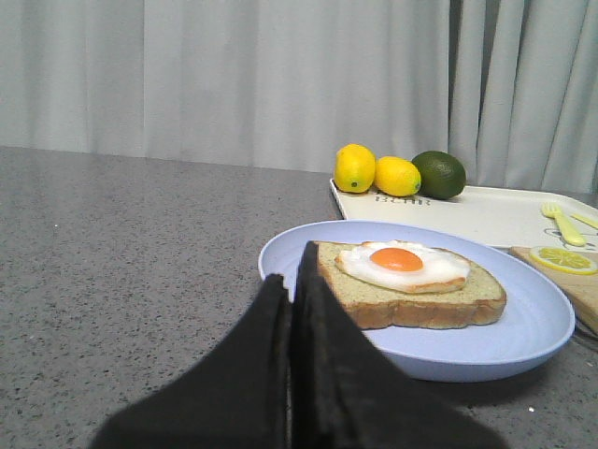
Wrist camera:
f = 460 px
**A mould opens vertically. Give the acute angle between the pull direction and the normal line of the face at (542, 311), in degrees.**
48°

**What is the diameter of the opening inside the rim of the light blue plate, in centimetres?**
22.0 cm

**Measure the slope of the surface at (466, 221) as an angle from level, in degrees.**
0°

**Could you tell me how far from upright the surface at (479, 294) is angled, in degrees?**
88°

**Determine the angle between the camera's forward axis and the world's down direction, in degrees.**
71°

